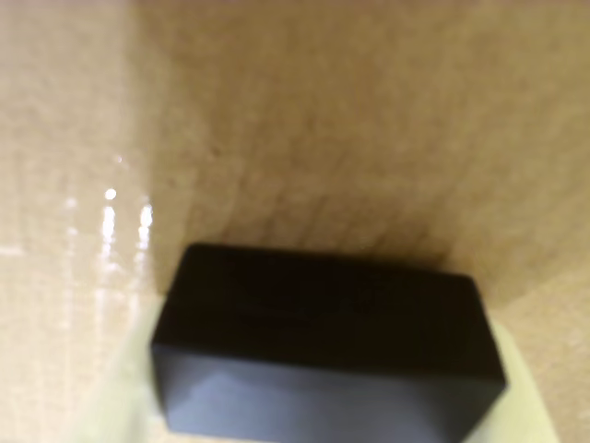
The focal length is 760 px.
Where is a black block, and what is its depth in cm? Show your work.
Pixel: (279, 346)
Edges: (154, 335), (501, 367)
Apparent size = √((501 - 154)² + (367 - 335)²) = 348 px
Real size ≈ 4.0 cm
Depth = focal length × real size / apparent size = 760 × 4.0 / 348 = 8.7 cm
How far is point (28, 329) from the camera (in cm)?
11.2
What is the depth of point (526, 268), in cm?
10.9
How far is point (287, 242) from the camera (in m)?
0.103
